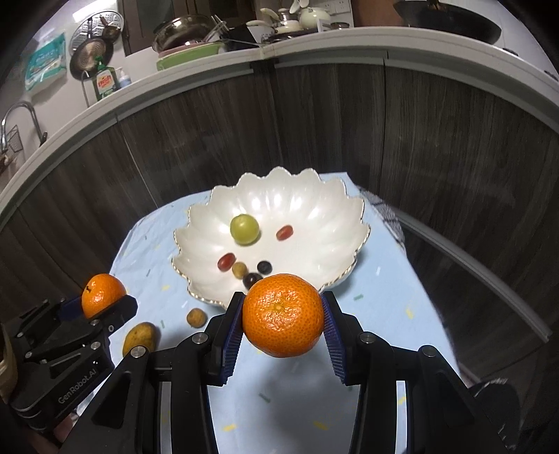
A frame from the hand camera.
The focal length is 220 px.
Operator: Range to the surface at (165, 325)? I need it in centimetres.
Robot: approximately 27 centimetres
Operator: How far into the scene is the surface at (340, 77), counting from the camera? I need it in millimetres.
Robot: approximately 346 millimetres
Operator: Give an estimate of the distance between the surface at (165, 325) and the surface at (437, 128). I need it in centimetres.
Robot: approximately 53 centimetres
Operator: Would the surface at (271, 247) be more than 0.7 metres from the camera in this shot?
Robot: no
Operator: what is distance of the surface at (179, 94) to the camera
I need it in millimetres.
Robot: approximately 407 millimetres
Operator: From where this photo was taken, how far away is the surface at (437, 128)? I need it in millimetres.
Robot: approximately 255 millimetres
